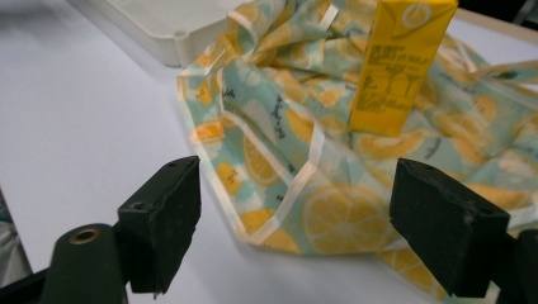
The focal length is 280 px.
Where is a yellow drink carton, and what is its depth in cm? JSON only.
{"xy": [411, 20], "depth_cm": 15.9}
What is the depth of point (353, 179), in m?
0.144
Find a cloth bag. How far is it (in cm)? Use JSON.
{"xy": [300, 174], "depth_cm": 15.6}
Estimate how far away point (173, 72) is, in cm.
29.1
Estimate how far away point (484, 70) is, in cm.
23.0
